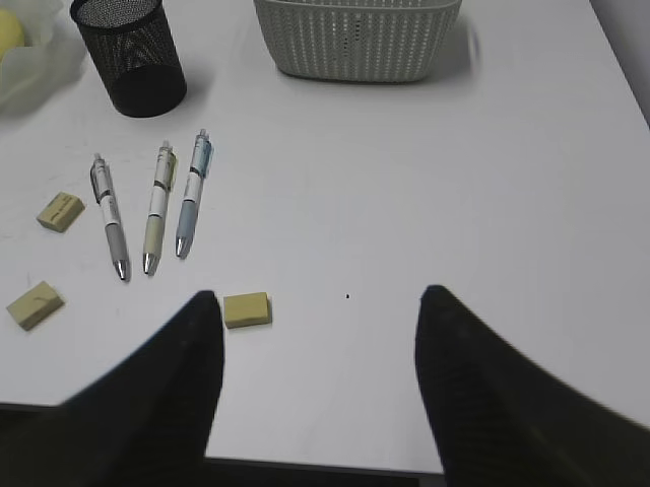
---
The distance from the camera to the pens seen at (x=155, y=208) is 0.424 metres.
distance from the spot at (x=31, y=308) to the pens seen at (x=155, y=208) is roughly 0.118 metres
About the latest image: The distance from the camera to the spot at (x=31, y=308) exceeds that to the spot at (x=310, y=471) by 0.054 metres.
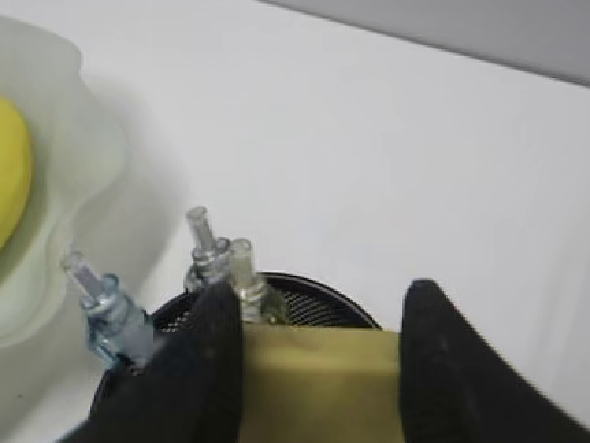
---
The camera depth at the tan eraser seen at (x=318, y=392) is 0.115 metres.
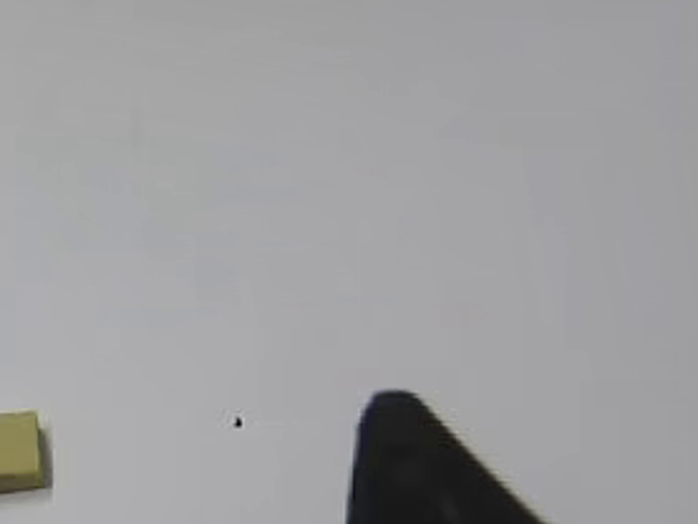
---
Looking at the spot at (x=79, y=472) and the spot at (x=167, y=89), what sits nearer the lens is the spot at (x=79, y=472).
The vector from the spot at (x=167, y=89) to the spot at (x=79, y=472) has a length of 0.158 metres.
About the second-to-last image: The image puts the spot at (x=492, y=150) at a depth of 0.319 metres.
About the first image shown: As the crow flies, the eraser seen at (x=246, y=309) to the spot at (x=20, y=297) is 0.169 metres.
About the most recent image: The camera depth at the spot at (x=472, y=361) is 0.397 metres.
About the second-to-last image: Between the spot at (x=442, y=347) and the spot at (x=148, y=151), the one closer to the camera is the spot at (x=442, y=347).
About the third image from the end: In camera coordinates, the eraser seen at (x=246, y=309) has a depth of 0.360 metres.
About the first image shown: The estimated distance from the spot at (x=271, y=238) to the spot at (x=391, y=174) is 0.125 metres.
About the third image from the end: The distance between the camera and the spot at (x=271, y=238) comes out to 0.411 metres.
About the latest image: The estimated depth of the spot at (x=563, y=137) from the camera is 0.455 metres.
